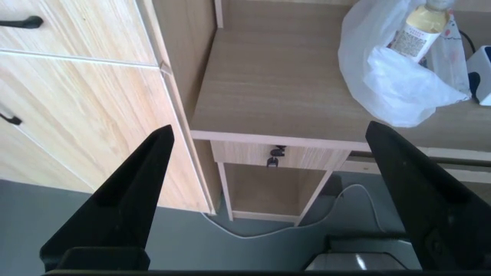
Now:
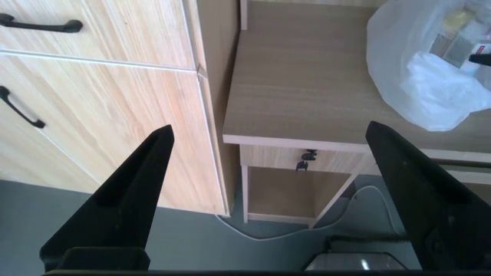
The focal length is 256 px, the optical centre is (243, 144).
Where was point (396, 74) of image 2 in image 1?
[360, 70]
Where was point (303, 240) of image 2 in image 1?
[288, 238]
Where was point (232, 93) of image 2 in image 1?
[203, 90]
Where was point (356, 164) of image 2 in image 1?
[327, 160]
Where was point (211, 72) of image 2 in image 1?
[180, 68]
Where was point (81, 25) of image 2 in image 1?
[41, 21]
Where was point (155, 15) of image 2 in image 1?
[111, 11]
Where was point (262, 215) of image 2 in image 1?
[247, 213]
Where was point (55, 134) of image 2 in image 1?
[33, 131]
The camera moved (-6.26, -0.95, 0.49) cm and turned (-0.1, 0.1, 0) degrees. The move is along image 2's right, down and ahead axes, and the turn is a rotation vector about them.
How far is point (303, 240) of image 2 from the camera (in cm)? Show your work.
In image 1: (288, 238)
Lens distortion: small
Without the rotation = (288, 238) rotated by (0.1, -0.1, 0) degrees = (288, 237)
Parallax in x = 288 - 303 = -15 px
Pixels from centre = 288 - 243 = 45 px
Depth = (focal length * move right - pixels from centre * move ahead) / parallax = (256 * (-6.26) - 45 * 0.49) / (-15) = (-1602.56 - 22.05) / (-15) = -1624.61 / (-15) = 108.3 cm
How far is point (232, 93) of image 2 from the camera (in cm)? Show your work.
In image 1: (203, 90)
Lens distortion: small
Without the rotation = (203, 90) rotated by (0.1, -0.1, 0) degrees = (203, 90)
Parallax in x = 203 - 232 = -29 px
Pixels from centre = 203 - 243 = -40 px
Depth = (focal length * move right - pixels from centre * move ahead) / parallax = (256 * (-6.26) - (-40) * 0.49) / (-29) = (-1602.56 - (-19.6)) / (-29) = -1582.96 / (-29) = 54.6 cm
